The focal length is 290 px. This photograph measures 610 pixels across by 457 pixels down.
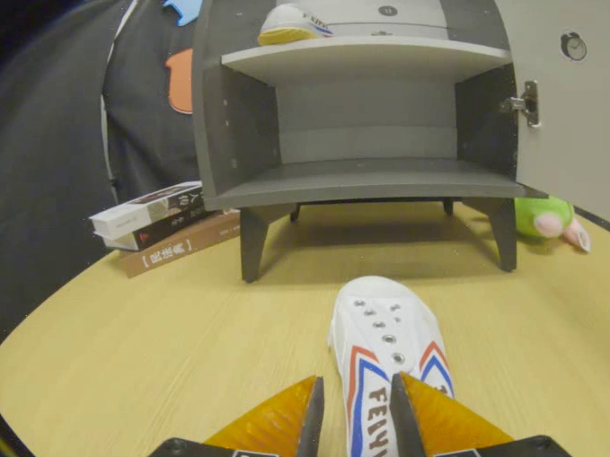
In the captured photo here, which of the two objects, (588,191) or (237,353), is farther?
(237,353)

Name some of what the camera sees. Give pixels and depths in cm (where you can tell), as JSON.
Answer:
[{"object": "white shoe", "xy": [388, 343], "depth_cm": 17.2}, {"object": "wooden table", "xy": [128, 361], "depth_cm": 22.3}, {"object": "shoe cabinet", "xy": [366, 177]}]

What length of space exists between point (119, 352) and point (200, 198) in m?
0.379

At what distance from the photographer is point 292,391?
11.8cm

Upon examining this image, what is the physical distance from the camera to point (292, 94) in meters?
0.514

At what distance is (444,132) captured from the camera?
49.3 centimetres

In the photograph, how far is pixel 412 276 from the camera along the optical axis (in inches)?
13.58

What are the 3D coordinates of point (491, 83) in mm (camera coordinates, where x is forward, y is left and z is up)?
(298, -248, 255)

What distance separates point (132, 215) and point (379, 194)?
0.404 meters

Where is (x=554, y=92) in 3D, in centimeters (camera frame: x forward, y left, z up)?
(16.0, -21.7, 16.3)

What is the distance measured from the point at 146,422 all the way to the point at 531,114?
0.481m

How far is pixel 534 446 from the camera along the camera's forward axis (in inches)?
1.55

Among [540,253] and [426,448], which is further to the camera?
[540,253]

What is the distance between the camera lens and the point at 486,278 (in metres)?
0.313

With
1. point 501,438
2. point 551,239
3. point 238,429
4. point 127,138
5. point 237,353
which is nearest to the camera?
point 501,438

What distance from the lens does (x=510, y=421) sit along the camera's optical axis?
115mm

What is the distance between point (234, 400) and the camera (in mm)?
178

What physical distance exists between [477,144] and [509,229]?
194mm
